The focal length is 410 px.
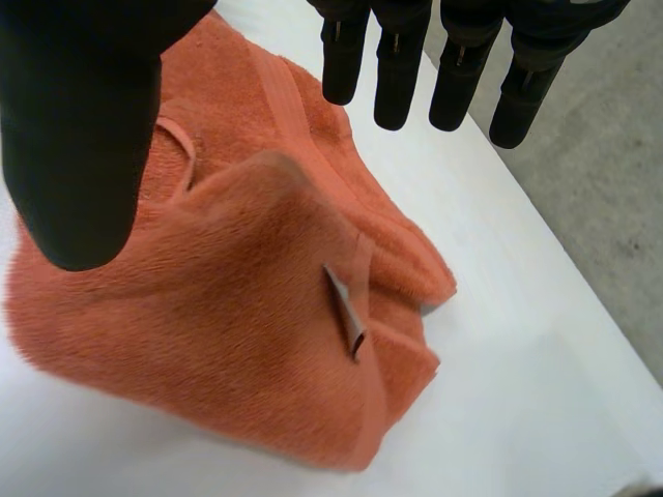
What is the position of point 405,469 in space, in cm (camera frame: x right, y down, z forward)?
(5.1, 14.8, 26.8)

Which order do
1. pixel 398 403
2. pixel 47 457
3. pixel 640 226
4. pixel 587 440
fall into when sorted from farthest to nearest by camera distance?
pixel 640 226 > pixel 587 440 > pixel 398 403 > pixel 47 457

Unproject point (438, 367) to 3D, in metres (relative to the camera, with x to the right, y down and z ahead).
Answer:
(0.091, 0.100, 0.334)

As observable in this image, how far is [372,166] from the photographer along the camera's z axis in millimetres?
437

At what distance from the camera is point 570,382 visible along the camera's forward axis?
0.422m

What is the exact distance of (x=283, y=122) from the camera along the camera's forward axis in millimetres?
360

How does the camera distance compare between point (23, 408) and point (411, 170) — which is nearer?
point (23, 408)

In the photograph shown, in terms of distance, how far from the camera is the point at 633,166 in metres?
0.536

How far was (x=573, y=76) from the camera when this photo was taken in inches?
22.59

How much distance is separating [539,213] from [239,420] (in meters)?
0.576

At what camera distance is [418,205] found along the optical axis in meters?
0.444

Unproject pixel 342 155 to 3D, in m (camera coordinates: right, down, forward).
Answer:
(0.014, -0.086, 0.393)

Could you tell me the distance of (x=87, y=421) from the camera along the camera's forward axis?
0.195 metres

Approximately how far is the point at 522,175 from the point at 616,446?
394 millimetres

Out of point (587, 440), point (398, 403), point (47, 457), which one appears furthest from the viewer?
point (587, 440)

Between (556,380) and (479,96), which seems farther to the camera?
(479,96)

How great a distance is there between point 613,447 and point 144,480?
17.24 inches

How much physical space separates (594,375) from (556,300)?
3.64 inches

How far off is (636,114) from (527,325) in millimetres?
330

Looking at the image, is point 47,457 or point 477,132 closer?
point 47,457

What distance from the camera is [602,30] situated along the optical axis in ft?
1.777

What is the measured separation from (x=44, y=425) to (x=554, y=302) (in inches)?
20.24

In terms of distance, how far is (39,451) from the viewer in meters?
0.183
